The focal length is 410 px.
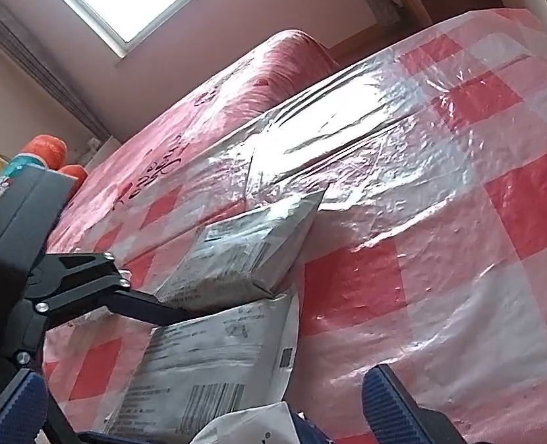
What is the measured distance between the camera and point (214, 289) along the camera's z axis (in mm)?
245

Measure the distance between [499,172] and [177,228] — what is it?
0.298 meters

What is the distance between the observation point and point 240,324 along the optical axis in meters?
0.213

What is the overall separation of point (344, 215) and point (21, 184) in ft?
0.600

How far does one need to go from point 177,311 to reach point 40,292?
0.091 metres

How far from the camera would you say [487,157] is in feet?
0.680

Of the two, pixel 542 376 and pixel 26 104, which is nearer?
pixel 542 376

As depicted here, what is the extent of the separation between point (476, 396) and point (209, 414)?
0.118m

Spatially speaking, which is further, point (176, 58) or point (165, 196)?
point (176, 58)

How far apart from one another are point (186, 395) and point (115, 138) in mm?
3086

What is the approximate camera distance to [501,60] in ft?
0.853

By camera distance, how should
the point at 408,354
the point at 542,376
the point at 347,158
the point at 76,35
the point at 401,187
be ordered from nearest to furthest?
the point at 542,376 < the point at 408,354 < the point at 401,187 < the point at 347,158 < the point at 76,35

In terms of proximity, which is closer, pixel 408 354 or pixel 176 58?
pixel 408 354

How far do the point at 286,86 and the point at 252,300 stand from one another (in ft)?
3.324

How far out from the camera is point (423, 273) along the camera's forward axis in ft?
0.601

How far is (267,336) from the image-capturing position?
0.657 ft

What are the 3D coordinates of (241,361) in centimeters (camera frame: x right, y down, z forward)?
(-1.5, 6.8, 19.1)

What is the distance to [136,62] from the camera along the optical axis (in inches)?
106.21

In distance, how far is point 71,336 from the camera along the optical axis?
37.5 cm

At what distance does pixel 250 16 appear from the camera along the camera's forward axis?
2404mm

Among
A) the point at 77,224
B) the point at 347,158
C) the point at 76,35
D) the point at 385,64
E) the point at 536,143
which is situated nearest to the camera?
the point at 536,143

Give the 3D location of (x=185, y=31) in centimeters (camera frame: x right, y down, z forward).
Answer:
(-55.2, -131.7, 252.0)

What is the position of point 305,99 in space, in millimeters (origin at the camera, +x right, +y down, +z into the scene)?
(37, -132, 424)
